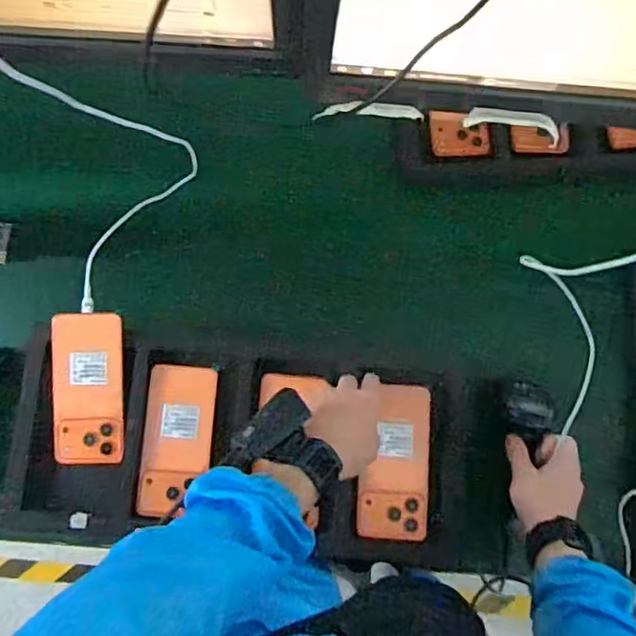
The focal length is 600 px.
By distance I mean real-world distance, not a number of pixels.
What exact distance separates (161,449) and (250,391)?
4.59 inches

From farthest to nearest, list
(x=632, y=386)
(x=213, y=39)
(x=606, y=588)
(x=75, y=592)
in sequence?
(x=632, y=386) → (x=606, y=588) → (x=75, y=592) → (x=213, y=39)

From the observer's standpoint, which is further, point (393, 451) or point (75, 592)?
point (393, 451)

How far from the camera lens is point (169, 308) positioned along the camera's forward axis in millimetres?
677

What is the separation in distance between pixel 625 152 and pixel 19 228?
80.1 centimetres

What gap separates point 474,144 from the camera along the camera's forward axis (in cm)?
80.2

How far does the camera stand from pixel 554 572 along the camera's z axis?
53.4 cm

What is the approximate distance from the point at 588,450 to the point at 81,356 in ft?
2.029

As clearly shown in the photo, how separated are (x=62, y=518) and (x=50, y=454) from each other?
6.9 cm

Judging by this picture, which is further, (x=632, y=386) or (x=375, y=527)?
(x=632, y=386)

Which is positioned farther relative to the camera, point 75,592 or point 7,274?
point 7,274

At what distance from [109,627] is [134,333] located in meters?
0.362

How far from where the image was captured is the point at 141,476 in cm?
65.9

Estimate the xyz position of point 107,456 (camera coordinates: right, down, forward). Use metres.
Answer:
(-0.231, 0.152, 0.658)

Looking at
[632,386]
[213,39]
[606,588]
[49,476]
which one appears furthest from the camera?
[632,386]

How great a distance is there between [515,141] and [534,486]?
44.2 cm

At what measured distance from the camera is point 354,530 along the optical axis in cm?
65.5

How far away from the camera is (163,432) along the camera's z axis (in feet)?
2.194

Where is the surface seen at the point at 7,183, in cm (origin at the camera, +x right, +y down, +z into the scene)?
(-39.8, -17.3, 74.6)

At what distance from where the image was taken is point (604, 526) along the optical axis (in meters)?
0.746

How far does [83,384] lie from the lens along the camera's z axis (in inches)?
25.97

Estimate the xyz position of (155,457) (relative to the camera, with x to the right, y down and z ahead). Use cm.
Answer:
(-18.0, 15.4, 66.4)

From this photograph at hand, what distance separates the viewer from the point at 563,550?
0.575 metres
